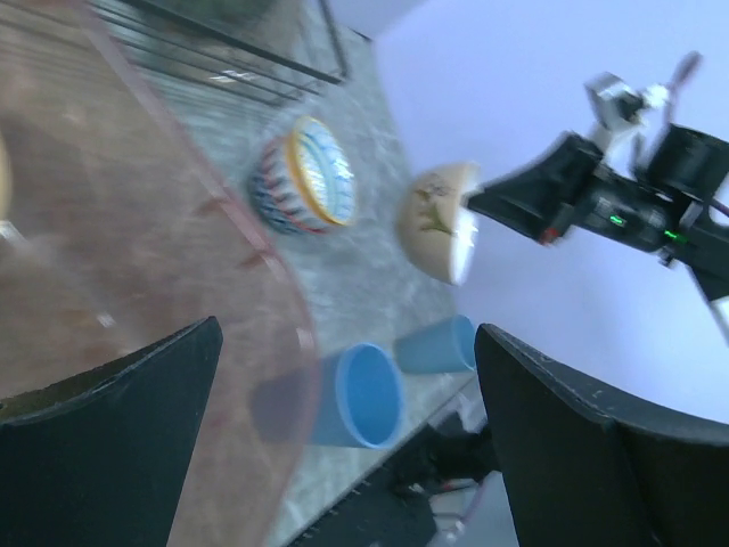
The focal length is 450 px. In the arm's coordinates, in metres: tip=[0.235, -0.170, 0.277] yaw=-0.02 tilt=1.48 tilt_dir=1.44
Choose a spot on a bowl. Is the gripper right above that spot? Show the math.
Bowl: at (436, 228)
Spot straight below the gripper: (44, 430)
Error right in the image ≈ 0.168 m
Error up in the image ≈ 0.169 m
Image right, in the arm's axes = (cos(yaw), sin(yaw)) = (cos(-0.02), sin(-0.02)) = (1.000, -0.020)
Image up, in the arm's axes = (-sin(yaw), cos(yaw)) = (0.020, 1.000)
Move = error right × image right + error up × image up = 0.168 × (1.000, -0.020) + 0.169 × (0.020, 1.000) = (0.171, 0.166) m
New position = tip + move = (0.235, -0.170) + (0.171, 0.166) = (0.406, -0.004) m
Distance to move = √(0.171² + 0.166²) = 0.238 m
Lined up (within 0.02 m)? 0.238 ≥ 0.02, so no
